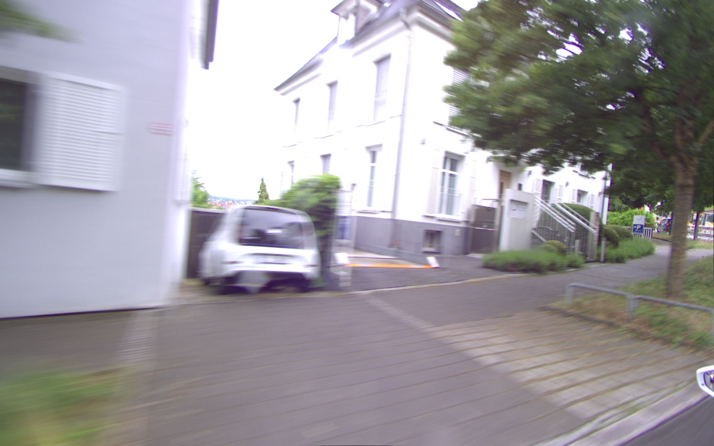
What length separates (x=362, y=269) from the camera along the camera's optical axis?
7.53 metres

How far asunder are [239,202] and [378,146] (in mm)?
7757

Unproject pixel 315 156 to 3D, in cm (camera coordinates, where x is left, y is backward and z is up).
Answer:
(193, -1606, 291)

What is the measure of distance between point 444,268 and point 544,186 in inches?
441

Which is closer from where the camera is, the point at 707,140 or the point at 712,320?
the point at 712,320

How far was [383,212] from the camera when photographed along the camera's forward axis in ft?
39.4

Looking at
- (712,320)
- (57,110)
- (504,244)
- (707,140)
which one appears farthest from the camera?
(504,244)

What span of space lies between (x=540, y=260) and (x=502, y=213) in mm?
2769

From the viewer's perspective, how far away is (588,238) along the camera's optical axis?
1308 cm

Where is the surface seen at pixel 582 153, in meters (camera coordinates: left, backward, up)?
(-5.49, -9.01, 1.71)

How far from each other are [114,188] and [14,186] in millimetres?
971

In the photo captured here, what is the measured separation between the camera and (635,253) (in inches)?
586

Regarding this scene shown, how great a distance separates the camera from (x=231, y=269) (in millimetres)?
5591

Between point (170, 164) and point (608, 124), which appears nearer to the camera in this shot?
point (170, 164)

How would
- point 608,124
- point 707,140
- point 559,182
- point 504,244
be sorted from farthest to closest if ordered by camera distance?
point 559,182
point 504,244
point 707,140
point 608,124

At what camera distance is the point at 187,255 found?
11.5 meters

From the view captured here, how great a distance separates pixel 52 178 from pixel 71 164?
0.25 meters

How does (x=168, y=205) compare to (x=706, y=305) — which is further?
(x=706, y=305)

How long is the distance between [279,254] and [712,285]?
356 inches

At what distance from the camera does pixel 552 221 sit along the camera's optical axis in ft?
46.3

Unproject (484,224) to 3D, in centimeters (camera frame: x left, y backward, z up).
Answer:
(-468, -1375, 5)

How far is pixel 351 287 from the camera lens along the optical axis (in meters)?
6.58

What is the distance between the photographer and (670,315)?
15.9ft
